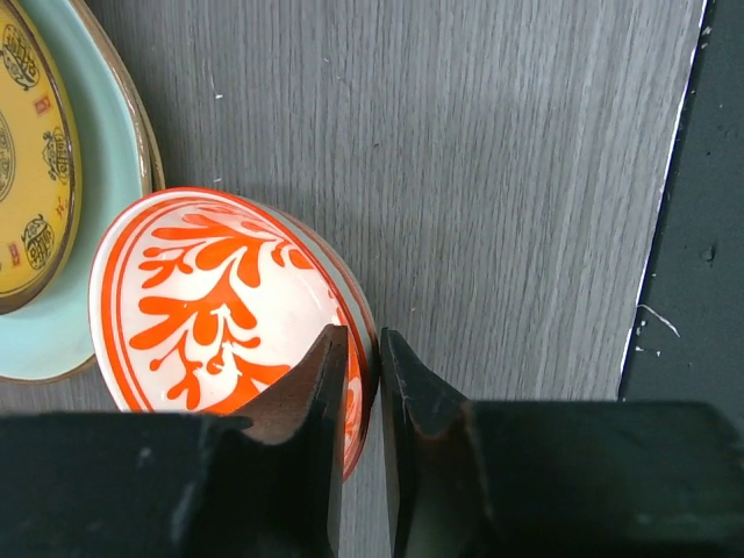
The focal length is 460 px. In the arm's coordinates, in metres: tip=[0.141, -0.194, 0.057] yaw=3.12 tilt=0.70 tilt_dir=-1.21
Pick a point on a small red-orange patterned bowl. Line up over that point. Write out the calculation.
Small red-orange patterned bowl: at (215, 290)
Where the gripper would land: (397, 300)
Offset right in the picture ≈ -0.065 m
Offset up in the picture ≈ 0.008 m
Picture right, in the arm's axes = (cos(yaw), sin(yaw)) = (cos(3.12), sin(3.12)) = (-1.000, 0.022)
Picture up, in the arm's axes = (-sin(yaw), cos(yaw)) = (-0.022, -1.000)
Move = offset right × picture right + offset up × picture up = -0.065 × (-1.000, 0.022) + 0.008 × (-0.022, -1.000) = (0.065, -0.009) m
Goal = tip + move = (0.141, -0.194) + (0.065, -0.009) = (0.206, -0.203) m
Length of the move = √(0.065² + (-0.009)²) = 0.066 m
Lined up already (within 0.02 m)? 0.066 ≥ 0.02, so no
